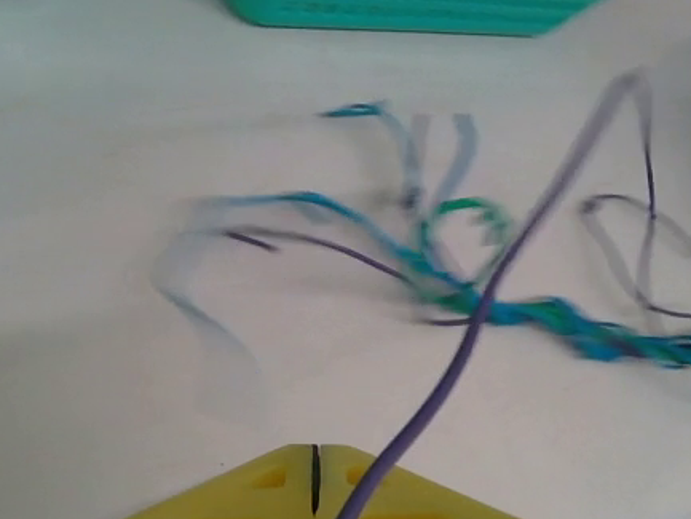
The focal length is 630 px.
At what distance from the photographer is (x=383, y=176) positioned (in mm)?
267

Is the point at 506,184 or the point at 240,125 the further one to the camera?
the point at 506,184

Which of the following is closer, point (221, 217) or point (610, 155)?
point (221, 217)

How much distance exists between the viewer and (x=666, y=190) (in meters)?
0.342

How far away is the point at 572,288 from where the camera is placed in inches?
11.07

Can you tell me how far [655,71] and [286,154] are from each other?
0.883ft

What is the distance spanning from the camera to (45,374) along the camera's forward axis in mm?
179

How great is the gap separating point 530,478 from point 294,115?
0.167m

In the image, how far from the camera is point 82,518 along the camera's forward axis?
0.167 metres

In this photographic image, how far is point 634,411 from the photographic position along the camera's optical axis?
264 mm

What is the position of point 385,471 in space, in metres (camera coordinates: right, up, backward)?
(0.005, -0.027, -0.082)

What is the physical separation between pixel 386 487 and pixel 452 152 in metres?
0.229

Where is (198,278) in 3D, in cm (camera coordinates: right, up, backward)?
(-5.0, -0.6, -21.2)

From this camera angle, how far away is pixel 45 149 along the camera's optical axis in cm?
21.0

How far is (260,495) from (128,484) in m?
0.118

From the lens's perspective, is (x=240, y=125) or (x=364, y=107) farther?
(x=364, y=107)

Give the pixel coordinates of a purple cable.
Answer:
[481, 312]

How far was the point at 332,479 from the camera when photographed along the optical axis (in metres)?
0.080
